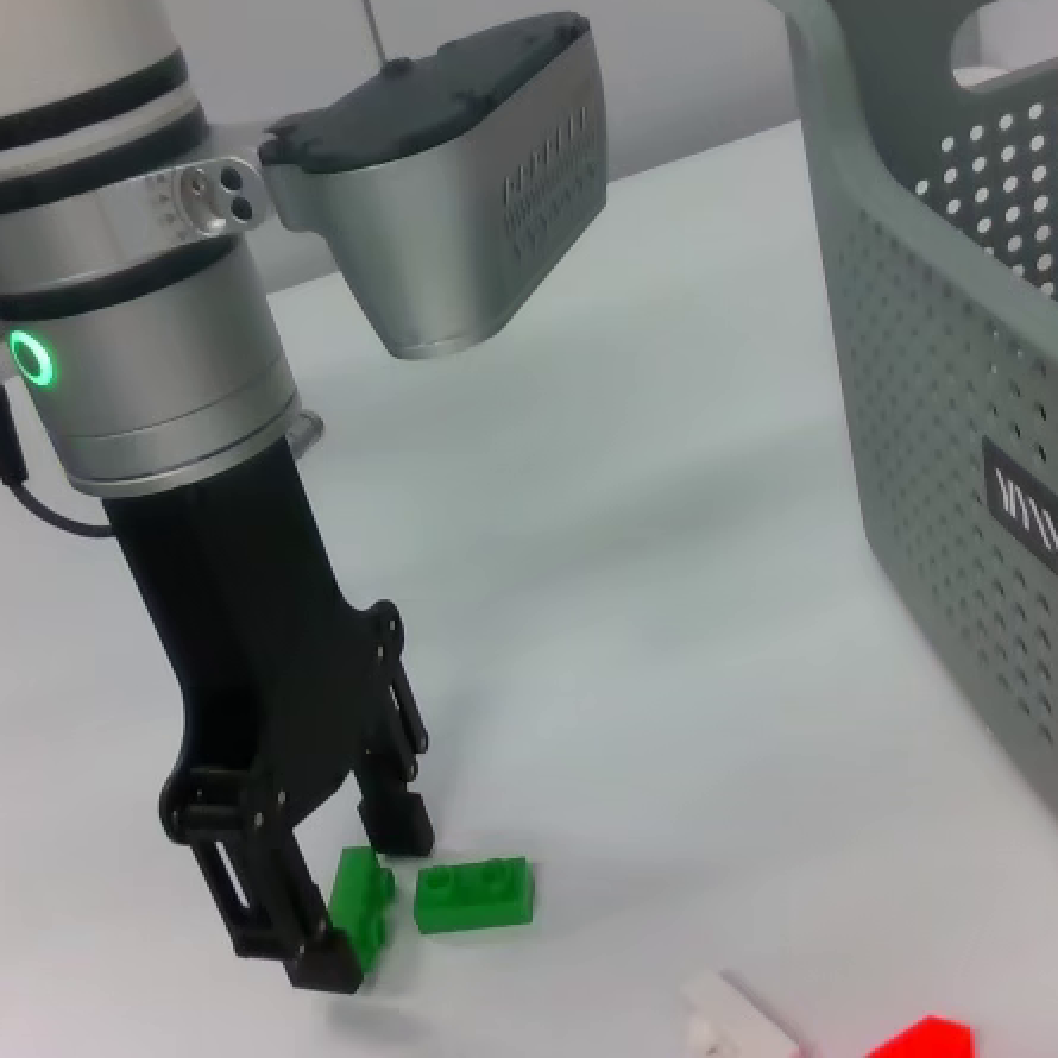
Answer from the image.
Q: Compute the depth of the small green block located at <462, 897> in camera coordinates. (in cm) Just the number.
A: 39.0
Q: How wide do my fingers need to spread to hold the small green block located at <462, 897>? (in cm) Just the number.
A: 1.7
